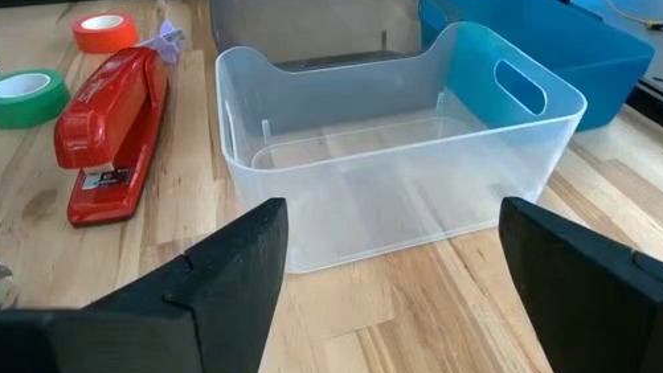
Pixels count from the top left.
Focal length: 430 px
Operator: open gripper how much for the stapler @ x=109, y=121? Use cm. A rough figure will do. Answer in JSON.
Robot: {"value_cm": 7}
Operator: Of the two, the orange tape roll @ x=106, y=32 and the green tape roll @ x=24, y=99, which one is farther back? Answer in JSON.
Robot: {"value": "orange tape roll"}
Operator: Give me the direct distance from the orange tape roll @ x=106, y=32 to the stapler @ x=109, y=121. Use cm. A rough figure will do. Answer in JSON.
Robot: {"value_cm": 25}
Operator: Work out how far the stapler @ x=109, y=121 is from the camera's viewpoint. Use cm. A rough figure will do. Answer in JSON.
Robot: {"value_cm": 27}
